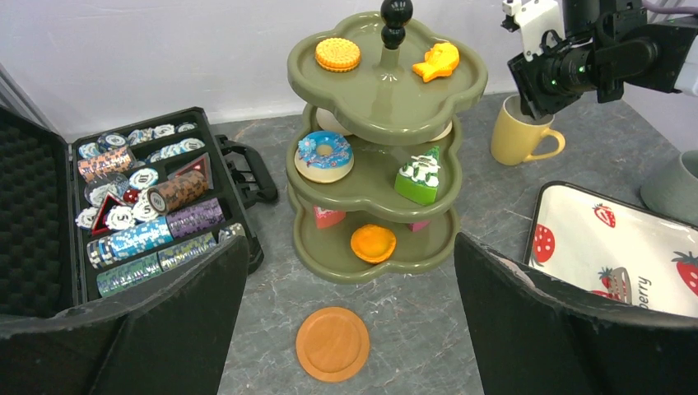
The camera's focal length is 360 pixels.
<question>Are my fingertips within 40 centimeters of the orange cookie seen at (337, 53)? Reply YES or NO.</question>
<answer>YES</answer>
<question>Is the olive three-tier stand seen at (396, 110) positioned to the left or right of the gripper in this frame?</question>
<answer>right</answer>
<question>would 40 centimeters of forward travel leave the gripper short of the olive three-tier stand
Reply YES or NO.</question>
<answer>NO</answer>
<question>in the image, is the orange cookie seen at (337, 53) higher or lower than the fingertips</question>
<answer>higher</answer>
